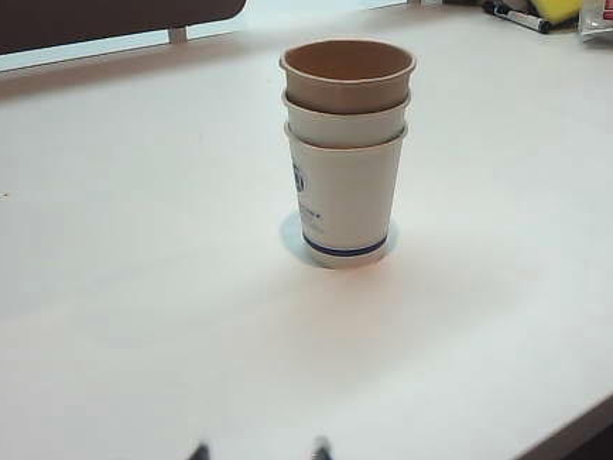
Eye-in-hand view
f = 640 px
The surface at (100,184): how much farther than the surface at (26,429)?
205 millimeters
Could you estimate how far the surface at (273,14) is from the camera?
966 millimeters
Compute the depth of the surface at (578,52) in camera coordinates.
762 millimeters
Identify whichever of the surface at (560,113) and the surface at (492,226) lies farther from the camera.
The surface at (560,113)
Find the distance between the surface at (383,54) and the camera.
373 millimeters
